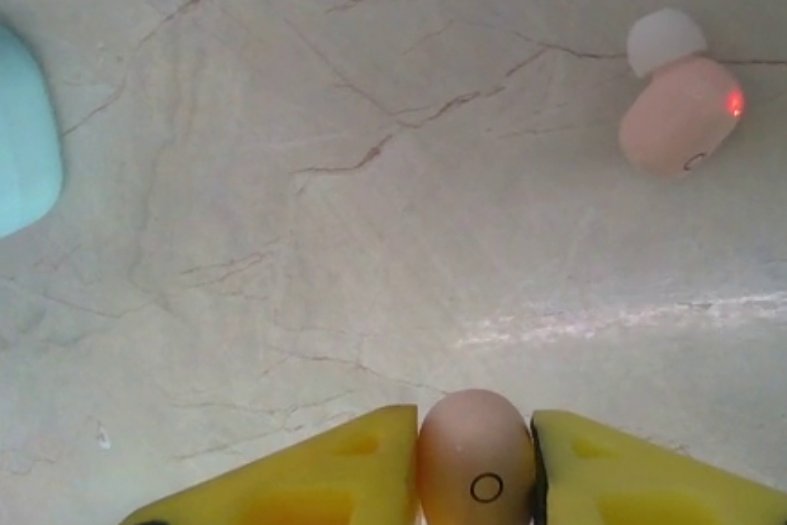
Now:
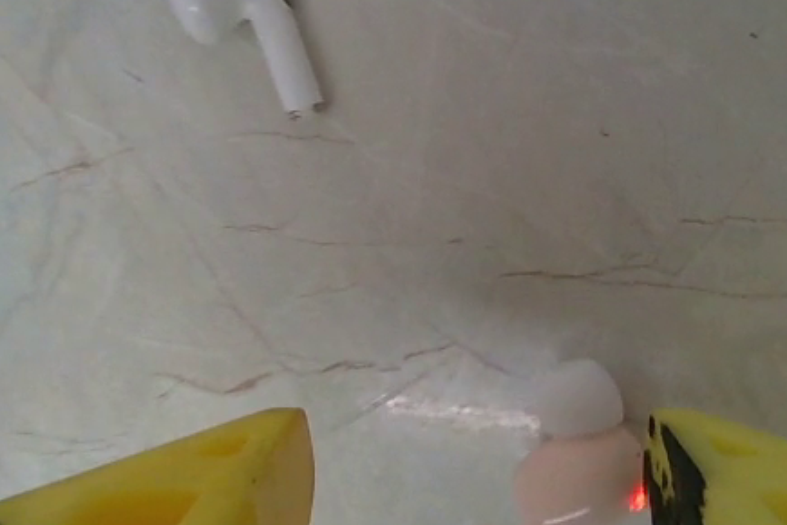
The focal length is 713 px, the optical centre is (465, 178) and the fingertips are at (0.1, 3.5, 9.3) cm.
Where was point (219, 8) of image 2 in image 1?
out of view
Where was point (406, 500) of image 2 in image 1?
[531, 213]
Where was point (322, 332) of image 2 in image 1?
[430, 79]
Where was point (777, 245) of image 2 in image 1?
out of view
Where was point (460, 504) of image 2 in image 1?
[580, 199]
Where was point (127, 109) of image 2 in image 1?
out of view
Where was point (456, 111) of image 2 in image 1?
out of view
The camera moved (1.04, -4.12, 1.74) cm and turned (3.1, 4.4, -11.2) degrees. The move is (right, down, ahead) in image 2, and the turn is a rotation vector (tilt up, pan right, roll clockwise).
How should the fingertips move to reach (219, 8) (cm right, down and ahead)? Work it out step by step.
In image 1: out of view, so can't triangulate
Depth by eye: about 11.1 cm
Right of the camera = (x - centre x) * depth / focal length = (219 - 465) * 11.1 / 713 = -3.8 cm
Down from the camera = (y - centre y) * depth / focal length = (8 - 178) * 11.1 / 713 = -2.6 cm
Offset = (right, down, depth) - fingertips = (-3.8, -2.6, 11.1) - (0.1, 3.5, 9.3) = (-3.9, -6.1, 1.8) cm
If I closed now, would that point be between the fingertips? no
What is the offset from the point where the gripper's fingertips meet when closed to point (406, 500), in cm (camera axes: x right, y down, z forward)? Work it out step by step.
In image 1: (531, 213)
Lens distortion: small
Corrected for the turn = (531, 213) rotated by (-3.1, -4.4, 11.2) degrees = (465, 258)
Parallax in y = 258 - 500 = -242 px
Pixels from centre = 258 - 178 = 80 px
Depth = (focal length * move down - pixels from centre * move ahead) / parallax = (713 * (-4.12) - 80 * 1.74) / (-242) = (-2937.56 - 139.2) / (-242) = -3076.76 / (-242) = 12.7 cm
Right of the camera = (x - centre x) * depth / focal length = (406 - 465) * 12.7 / 713 = -1.1 cm
Down from the camera = (y - centre y) * depth / focal length = (500 - 178) * 12.7 / 713 = 5.7 cm
Offset = (right, down, depth) - fingertips = (-1.1, 5.7, 12.7) - (0.1, 3.5, 9.3) = (-1.2, 2.2, 3.4) cm
If I closed now, would that point be between the fingertips? no
